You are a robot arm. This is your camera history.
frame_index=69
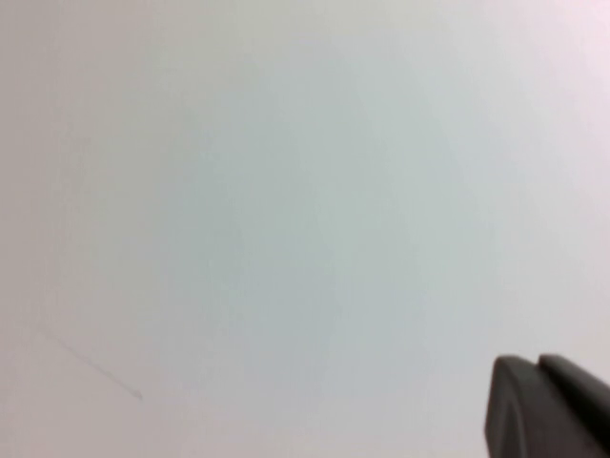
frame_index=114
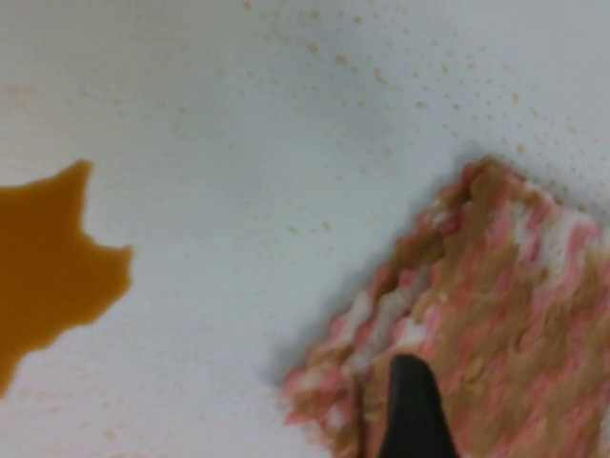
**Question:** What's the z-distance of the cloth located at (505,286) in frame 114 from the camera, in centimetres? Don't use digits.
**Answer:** twenty-one centimetres

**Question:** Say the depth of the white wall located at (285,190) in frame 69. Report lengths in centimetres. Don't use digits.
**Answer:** forty-two centimetres

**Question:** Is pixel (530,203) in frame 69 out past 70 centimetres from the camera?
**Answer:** nope

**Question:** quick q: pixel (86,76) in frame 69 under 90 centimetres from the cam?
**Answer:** yep

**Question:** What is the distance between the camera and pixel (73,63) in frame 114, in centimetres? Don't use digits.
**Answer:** twenty-two centimetres

